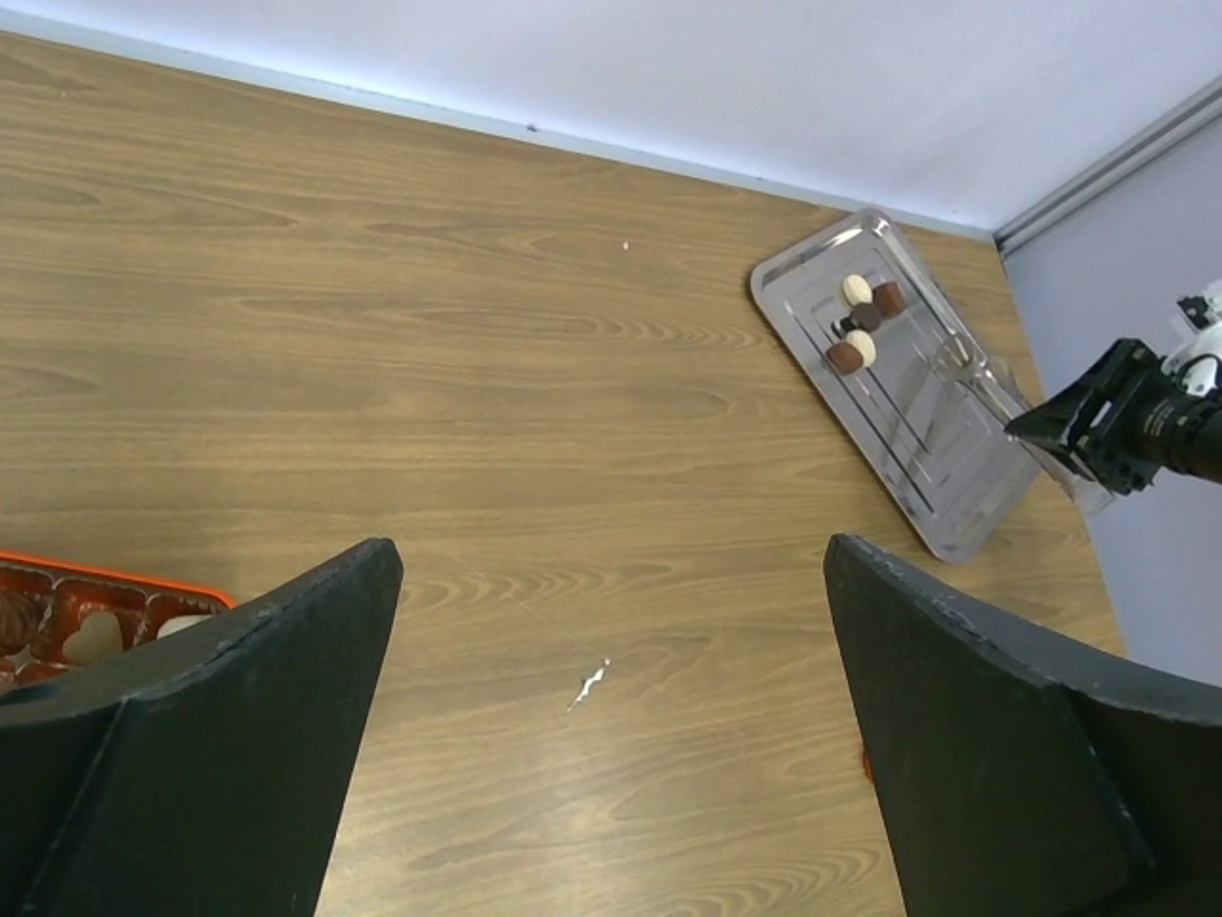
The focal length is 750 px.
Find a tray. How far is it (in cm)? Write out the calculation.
Position in the image: (919, 411)
Edges: (811, 238), (1005, 515)
Size in pixels = sqrt((1005 - 811)**2 + (515 - 238)**2) = 338 px
True size ~ 35.2 cm
Distance from the camera = focal length * true size / size in pixels = 750 * 35.2 / 338 = 78.1 cm
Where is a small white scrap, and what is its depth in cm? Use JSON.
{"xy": [587, 686], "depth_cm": 52.9}
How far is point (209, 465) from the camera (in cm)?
47.1
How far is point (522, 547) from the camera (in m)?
0.543
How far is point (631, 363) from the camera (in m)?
0.639
